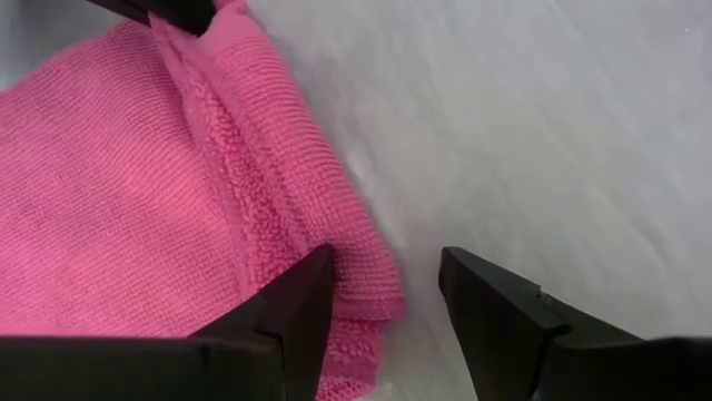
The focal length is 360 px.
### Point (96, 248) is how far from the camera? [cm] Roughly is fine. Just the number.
14

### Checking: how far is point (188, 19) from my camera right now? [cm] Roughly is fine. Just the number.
13

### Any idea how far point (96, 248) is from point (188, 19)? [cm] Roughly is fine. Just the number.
9

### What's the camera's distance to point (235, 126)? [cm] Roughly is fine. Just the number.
12

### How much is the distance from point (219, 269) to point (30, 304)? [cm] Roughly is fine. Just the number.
8

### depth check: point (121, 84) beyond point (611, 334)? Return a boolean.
true

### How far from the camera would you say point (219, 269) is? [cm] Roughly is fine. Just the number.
13

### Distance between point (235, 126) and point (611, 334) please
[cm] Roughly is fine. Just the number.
12

